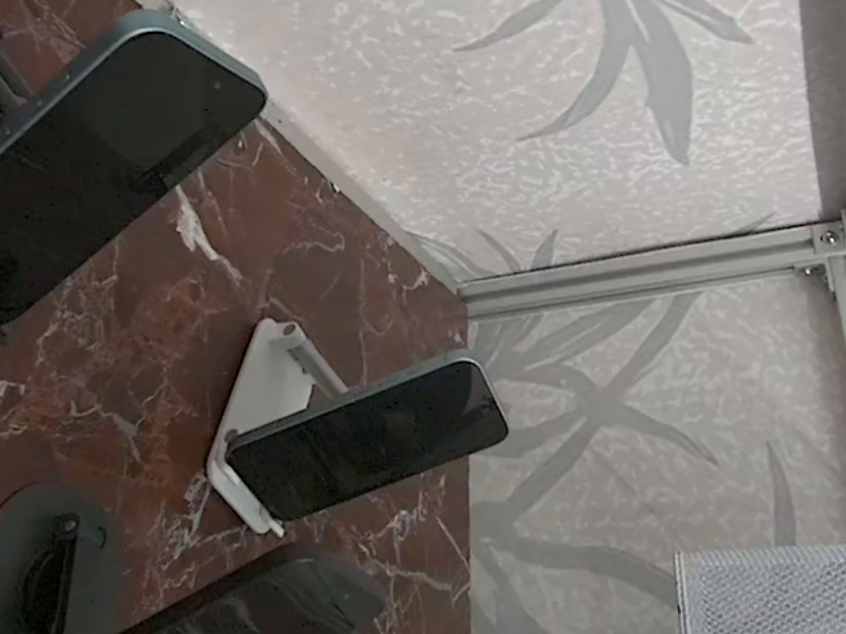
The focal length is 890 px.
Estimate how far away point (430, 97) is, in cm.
65.8
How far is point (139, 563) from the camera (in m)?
0.43
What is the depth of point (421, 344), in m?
0.78
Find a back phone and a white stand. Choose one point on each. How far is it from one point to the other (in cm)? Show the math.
Back phone: pixel (411, 423), depth ≈ 48.1 cm
White stand: pixel (288, 369), depth ≈ 56.4 cm
Gap across the image ≈ 8.1 cm
Depth gap = 56.4 - 48.1 = 8.3 cm
Straight-line distance = sqrt(gap across the image^2 + depth gap^2) = sqrt(8.1^2 + 8.3^2) = 11.6 cm
